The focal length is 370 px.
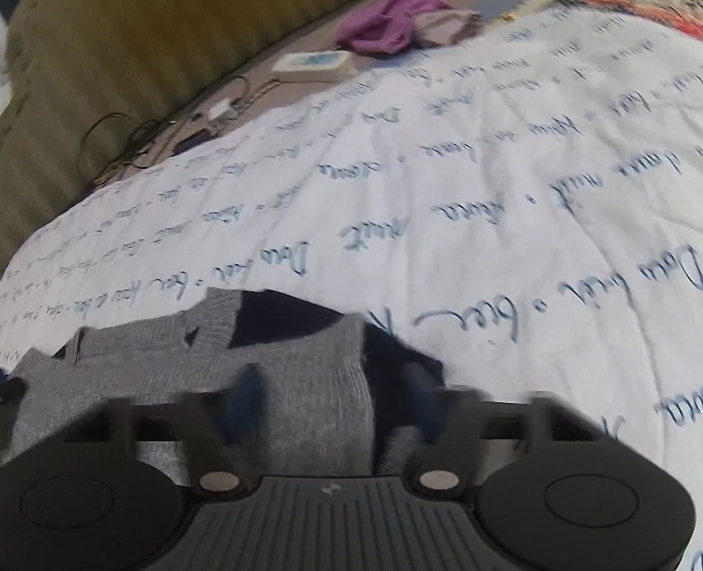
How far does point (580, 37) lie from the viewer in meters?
0.255

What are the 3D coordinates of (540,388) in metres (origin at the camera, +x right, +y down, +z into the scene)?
(0.077, 0.041, 0.134)

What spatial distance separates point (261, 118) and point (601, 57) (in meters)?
0.374

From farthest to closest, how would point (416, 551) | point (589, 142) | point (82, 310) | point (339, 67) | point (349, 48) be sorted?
point (349, 48) > point (339, 67) > point (82, 310) > point (589, 142) > point (416, 551)

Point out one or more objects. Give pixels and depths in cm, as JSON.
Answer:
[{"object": "grey knit sweater", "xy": [255, 349], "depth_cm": 18.7}, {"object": "purple garment", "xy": [385, 23], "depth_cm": 53.3}, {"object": "olive headboard", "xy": [134, 38], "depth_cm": 64.4}, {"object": "white power strip", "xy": [312, 66], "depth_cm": 54.8}]

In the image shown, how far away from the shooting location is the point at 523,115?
0.235 metres

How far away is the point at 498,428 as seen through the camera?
0.075 m

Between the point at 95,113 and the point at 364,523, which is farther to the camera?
the point at 95,113

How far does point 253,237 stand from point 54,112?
795mm

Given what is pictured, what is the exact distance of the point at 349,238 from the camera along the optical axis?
0.738ft

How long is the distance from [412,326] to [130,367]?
178 mm

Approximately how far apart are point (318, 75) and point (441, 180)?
43.2 centimetres

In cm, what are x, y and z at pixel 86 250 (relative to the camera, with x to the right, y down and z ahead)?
(-33.7, -4.5, 39.1)

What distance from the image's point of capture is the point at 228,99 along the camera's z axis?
0.621 m

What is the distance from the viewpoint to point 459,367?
0.508 feet

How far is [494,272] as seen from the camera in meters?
0.174

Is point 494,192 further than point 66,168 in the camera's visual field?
No

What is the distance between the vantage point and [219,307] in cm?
22.9
